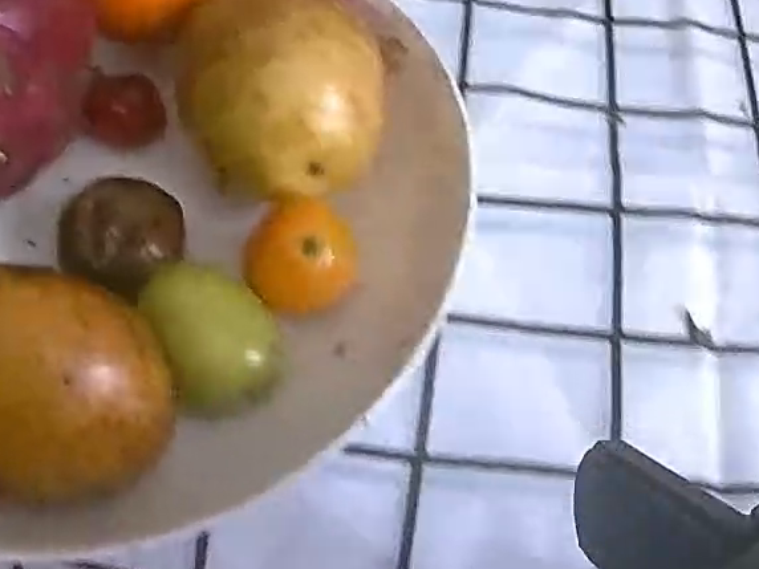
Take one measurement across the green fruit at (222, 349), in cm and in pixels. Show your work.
Physical size ≈ 3.5 cm
Edges: (183, 262), (247, 404)
Apparent size = sqrt((247 - 183)^2 + (404 - 262)^2) = 156 px
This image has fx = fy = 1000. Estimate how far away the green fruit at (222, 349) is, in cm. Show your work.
Distance = focal length * physical size / apparent size = 1000 * 3.5 / 156 = 22.4 cm
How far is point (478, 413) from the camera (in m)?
0.231
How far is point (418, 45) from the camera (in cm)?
26.0
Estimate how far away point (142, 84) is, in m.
0.281
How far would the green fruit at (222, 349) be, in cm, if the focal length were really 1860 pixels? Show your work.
Distance = focal length * physical size / apparent size = 1860 * 3.5 / 156 = 41.7 cm
